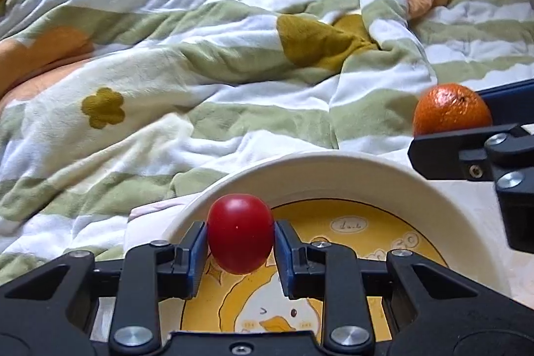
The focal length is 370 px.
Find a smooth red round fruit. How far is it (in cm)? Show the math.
Location: (240, 223)
Opposite edges: (240, 194), (240, 274)
Span in pixels = 274 - 194 = 80 px
True span ≈ 3.2 cm
Distance = focal length * true span / span in pixels = 370 * 3.2 / 80 = 14.8 cm
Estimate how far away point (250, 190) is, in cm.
20.3
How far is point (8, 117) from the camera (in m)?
0.50
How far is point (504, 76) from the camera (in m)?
0.51
